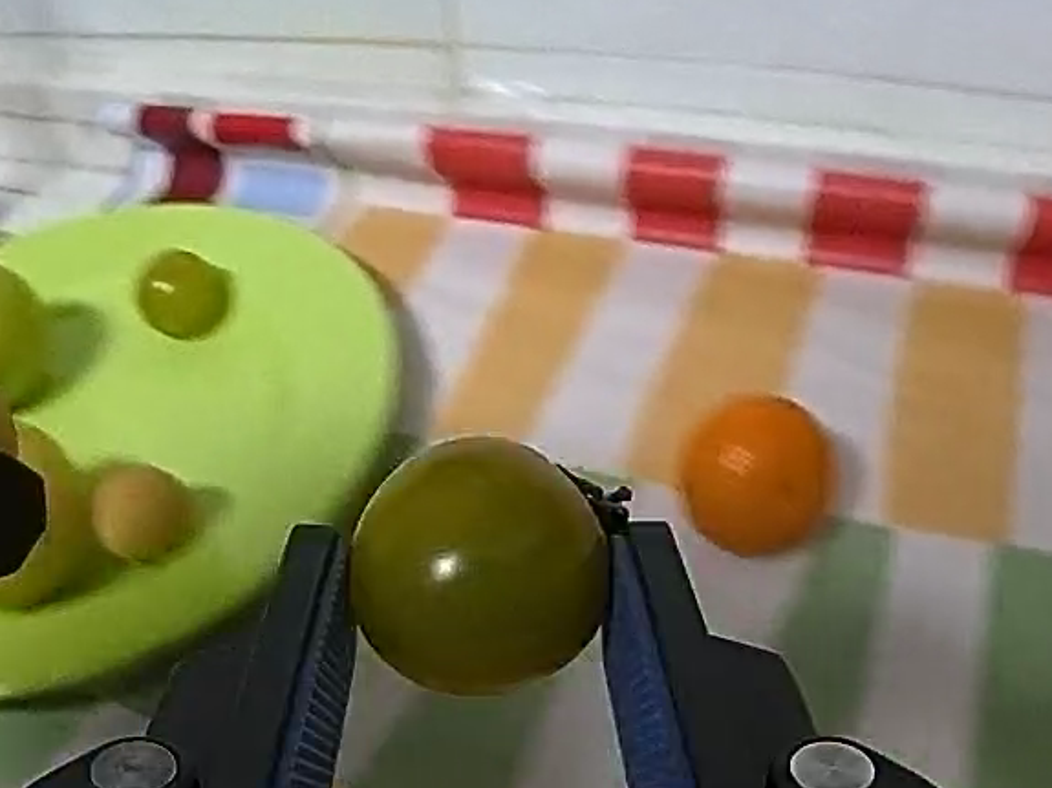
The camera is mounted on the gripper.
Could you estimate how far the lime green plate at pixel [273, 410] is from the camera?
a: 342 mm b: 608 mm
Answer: a
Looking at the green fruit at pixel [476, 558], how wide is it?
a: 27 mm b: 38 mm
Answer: a
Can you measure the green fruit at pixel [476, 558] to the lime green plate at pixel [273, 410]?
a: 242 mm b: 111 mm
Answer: a
